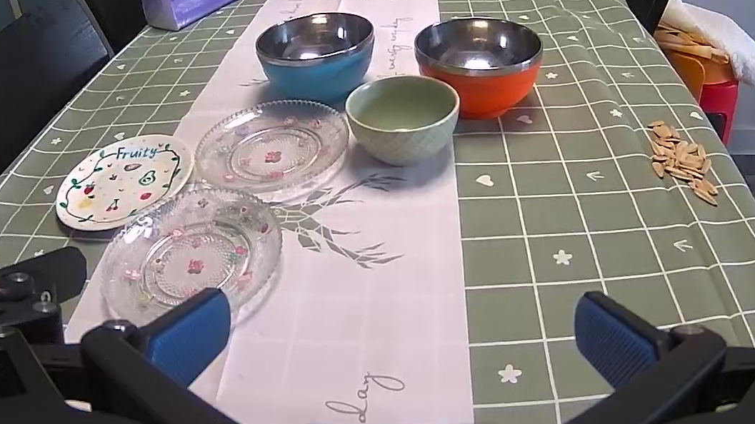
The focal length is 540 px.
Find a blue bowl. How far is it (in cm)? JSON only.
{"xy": [319, 58], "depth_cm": 51.0}
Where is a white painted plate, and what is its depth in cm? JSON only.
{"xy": [125, 178], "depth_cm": 47.9}
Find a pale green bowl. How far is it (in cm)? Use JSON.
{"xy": [395, 107], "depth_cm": 50.6}
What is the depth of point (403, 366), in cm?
31.4
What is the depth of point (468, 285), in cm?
36.4
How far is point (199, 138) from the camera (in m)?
0.535
